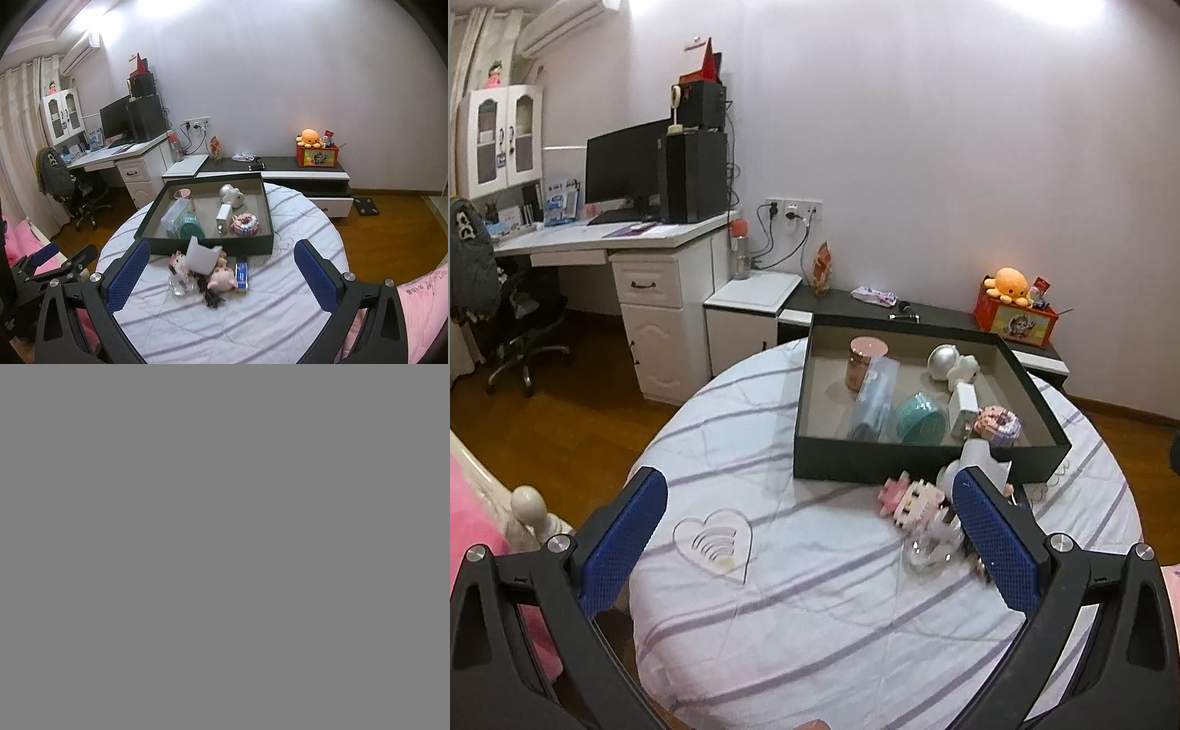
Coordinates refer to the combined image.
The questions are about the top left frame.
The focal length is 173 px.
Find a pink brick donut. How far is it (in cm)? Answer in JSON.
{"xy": [246, 224], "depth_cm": 35.1}
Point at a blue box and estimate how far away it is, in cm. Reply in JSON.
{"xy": [241, 273], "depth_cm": 26.7}
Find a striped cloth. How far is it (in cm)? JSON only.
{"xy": [252, 308], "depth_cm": 21.9}
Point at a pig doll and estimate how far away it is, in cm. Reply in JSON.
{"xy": [223, 278], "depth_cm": 24.3}
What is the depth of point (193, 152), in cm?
161.0
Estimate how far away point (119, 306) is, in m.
0.060
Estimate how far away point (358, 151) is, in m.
1.186
